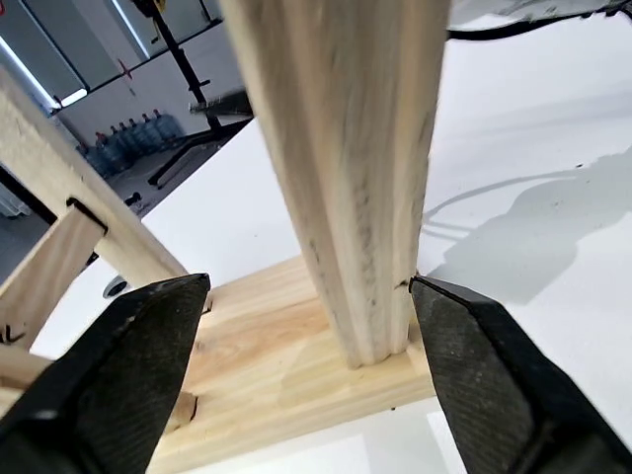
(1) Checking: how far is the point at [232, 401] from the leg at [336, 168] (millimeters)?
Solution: Close to 173 mm.
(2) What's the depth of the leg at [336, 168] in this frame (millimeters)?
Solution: It's roughly 82 mm from the lens.
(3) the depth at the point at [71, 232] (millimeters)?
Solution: About 175 mm.
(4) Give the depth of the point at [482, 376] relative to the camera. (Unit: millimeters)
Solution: Maybe 61 mm.
